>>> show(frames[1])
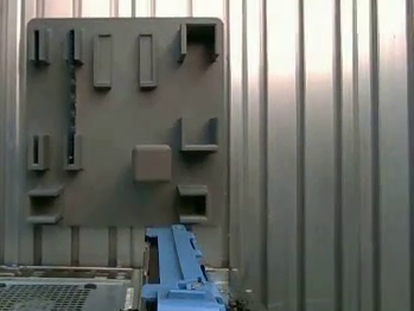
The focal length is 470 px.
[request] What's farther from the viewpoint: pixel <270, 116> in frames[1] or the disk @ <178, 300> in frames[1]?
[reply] Pixel <270, 116> in frames[1]
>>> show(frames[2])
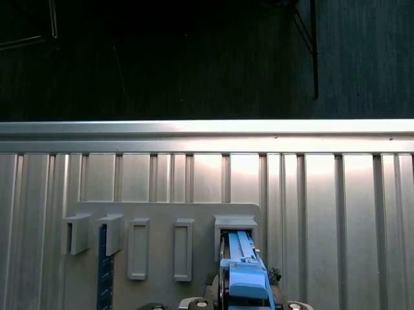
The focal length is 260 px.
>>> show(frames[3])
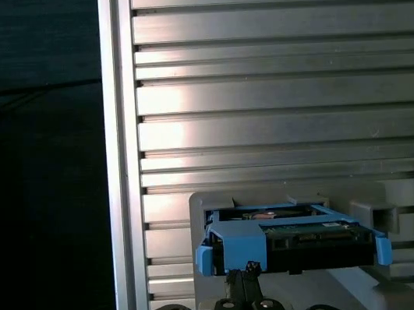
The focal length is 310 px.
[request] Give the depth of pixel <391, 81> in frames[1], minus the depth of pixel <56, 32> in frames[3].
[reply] -66.3 centimeters
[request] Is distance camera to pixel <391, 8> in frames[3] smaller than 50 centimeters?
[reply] Yes
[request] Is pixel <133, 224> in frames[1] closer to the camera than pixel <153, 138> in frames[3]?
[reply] No
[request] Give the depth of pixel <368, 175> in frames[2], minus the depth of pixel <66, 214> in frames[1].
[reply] -20.9 centimeters
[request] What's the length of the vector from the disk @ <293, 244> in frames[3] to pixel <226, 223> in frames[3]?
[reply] Approx. 5.3 centimeters
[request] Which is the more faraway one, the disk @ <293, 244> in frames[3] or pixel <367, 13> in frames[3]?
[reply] Pixel <367, 13> in frames[3]
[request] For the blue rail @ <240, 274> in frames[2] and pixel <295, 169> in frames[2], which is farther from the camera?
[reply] Pixel <295, 169> in frames[2]
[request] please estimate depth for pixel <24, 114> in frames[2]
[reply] Approx. 110.3 centimeters
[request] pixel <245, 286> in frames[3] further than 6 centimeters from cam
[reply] Yes
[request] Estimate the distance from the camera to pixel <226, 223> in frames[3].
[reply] Approx. 22.1 centimeters
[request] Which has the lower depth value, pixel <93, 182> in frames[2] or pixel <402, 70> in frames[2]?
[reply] Pixel <93, 182> in frames[2]
